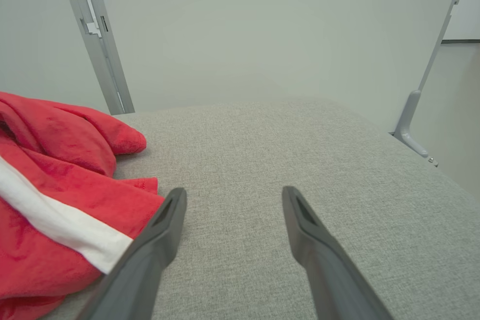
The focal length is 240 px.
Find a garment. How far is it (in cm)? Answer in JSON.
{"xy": [29, 217], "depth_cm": 15.1}
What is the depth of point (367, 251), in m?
0.194
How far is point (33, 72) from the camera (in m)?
0.630
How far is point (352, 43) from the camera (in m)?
0.688
